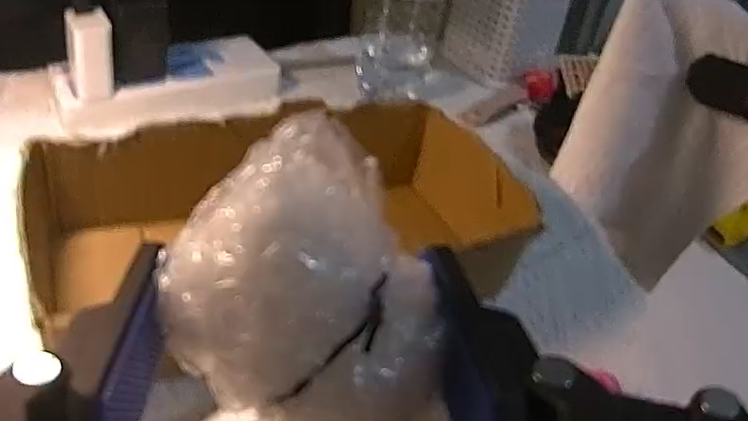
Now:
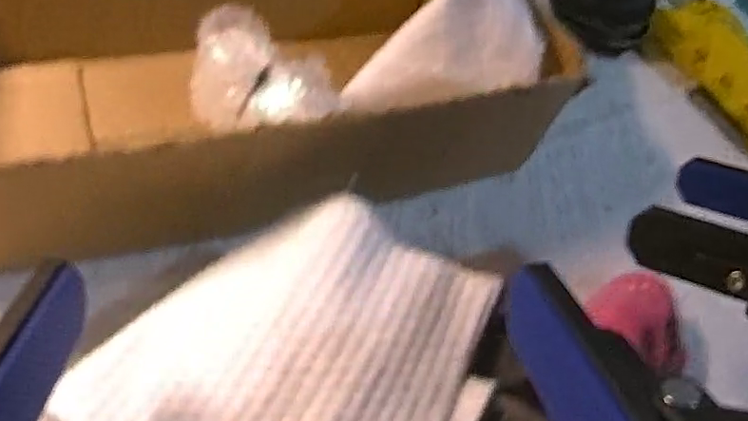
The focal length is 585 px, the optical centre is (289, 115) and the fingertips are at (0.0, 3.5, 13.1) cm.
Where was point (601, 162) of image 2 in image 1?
[571, 280]
